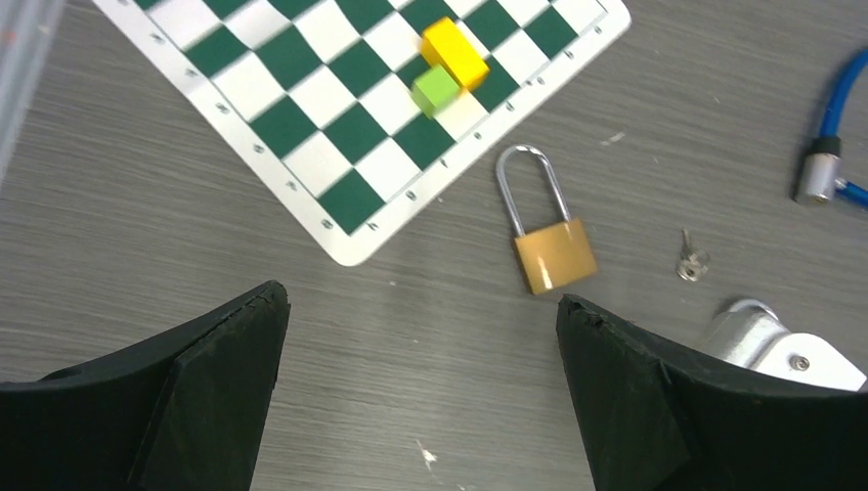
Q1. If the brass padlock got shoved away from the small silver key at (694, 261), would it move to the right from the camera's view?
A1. No

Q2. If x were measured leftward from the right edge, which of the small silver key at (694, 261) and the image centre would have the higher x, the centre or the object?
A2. The centre

